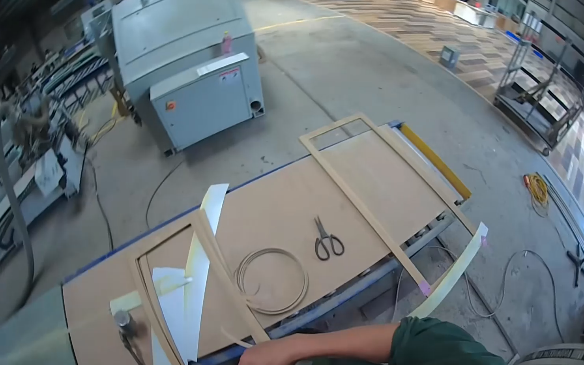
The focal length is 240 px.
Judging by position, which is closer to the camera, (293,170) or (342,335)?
(342,335)

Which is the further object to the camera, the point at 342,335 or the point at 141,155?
the point at 141,155

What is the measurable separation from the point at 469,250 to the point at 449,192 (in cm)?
33.7

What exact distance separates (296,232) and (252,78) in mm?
1373

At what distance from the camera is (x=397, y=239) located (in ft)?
3.062

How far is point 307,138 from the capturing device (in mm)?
1296

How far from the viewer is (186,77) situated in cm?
147.4

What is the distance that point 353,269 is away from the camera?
2.912ft

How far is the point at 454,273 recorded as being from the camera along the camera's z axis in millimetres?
802

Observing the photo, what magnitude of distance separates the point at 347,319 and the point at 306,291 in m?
0.614

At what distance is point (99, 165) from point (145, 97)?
50.30 inches

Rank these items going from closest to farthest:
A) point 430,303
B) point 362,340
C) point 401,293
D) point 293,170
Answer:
point 362,340 < point 430,303 < point 293,170 < point 401,293

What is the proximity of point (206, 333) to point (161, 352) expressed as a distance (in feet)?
0.786

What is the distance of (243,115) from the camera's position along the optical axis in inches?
76.84

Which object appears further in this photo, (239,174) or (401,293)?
(239,174)

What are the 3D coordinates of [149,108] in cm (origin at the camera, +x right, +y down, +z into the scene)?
(-115.6, -60.0, 164.6)

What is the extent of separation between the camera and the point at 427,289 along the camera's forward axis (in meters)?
0.786

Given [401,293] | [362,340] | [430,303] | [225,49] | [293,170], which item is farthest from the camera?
[225,49]

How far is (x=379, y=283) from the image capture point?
1.323 m

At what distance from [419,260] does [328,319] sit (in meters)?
0.815

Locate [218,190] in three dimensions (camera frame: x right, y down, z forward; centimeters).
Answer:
(-35.0, 3.4, 111.7)

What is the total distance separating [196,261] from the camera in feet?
2.982

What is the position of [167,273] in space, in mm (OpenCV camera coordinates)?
(-545, 378, 888)
